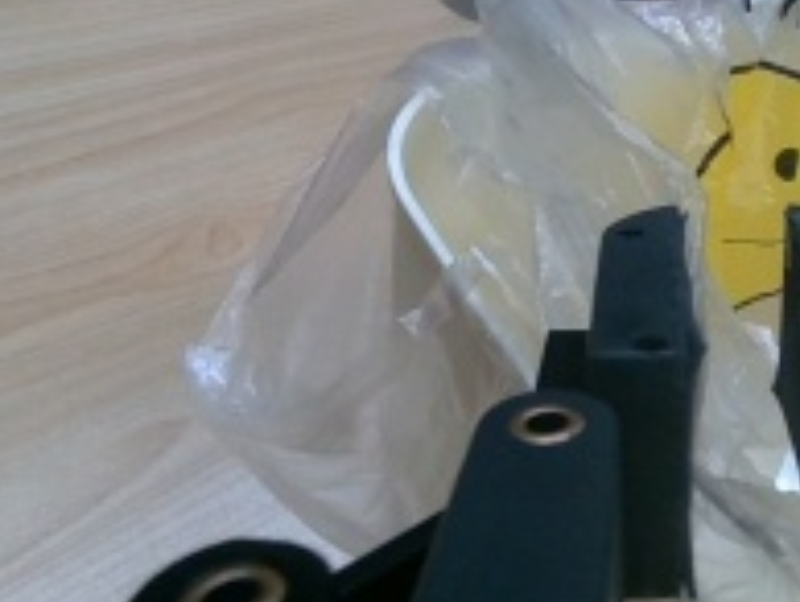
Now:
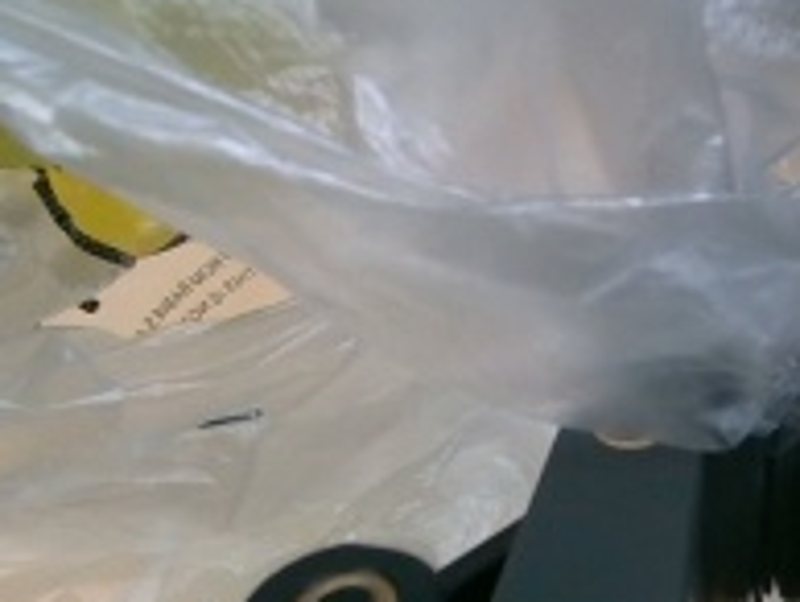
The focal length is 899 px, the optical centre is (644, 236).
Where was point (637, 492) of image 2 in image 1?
on the gripper
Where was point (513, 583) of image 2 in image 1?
on the gripper
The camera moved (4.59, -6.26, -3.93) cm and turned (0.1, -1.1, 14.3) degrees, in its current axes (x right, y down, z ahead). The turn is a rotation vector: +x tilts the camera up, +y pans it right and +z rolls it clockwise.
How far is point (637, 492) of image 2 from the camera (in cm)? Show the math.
Same point in image 1: it moves with the camera, so can't triangulate
Estimated depth ≈ 7.0 cm
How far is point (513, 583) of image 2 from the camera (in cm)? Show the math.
Same point in image 1: it moves with the camera, so can't triangulate
Estimated depth ≈ 5.9 cm
